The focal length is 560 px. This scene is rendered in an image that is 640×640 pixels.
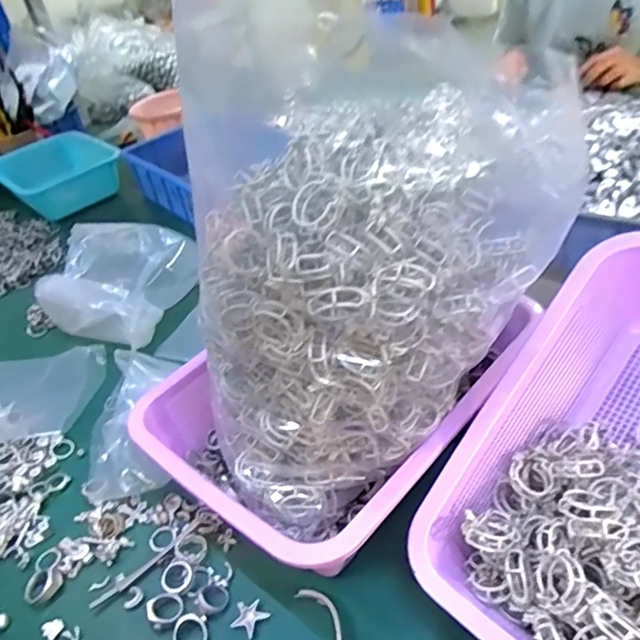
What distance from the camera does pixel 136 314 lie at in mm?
578

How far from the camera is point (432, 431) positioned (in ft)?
1.210

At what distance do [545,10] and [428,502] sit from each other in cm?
106.9

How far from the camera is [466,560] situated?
354 mm

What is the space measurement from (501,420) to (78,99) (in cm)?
126.6

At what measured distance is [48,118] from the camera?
3.711ft

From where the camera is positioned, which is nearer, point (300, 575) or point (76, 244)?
point (300, 575)

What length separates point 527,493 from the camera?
354 millimetres

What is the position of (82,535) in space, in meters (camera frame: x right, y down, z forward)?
(-0.192, 0.174, 0.435)

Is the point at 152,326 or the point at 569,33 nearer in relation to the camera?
the point at 152,326

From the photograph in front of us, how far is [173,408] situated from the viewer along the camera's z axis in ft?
1.483

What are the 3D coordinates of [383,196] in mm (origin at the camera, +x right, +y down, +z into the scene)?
(31, -60, 276)

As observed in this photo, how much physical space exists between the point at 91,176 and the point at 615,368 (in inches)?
32.72

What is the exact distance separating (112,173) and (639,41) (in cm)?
93.2

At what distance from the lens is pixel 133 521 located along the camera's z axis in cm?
43.7

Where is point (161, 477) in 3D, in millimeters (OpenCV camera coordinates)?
(-131, 130, 451)

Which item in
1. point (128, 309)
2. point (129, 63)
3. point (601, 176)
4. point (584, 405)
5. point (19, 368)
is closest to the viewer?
point (584, 405)

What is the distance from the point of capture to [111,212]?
3.203 ft

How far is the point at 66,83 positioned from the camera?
49.04 inches

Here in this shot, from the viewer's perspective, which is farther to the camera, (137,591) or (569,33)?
(569,33)

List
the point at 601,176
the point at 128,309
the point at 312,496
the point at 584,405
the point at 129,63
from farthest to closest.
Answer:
1. the point at 129,63
2. the point at 601,176
3. the point at 128,309
4. the point at 584,405
5. the point at 312,496

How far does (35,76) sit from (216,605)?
1179 mm

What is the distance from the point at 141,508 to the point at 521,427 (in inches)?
11.82
